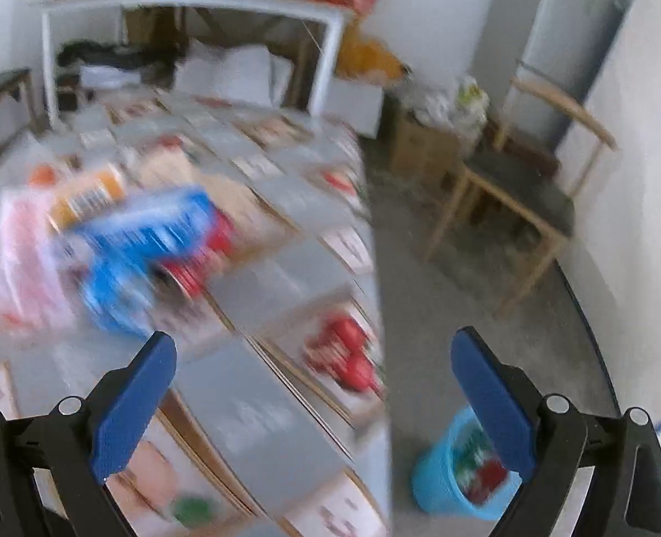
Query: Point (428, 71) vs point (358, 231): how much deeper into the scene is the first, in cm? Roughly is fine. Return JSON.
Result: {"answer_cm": 150}
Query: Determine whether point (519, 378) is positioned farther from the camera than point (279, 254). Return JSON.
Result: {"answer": false}
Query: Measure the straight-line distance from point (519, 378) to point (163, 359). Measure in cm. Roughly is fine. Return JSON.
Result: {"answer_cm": 11}
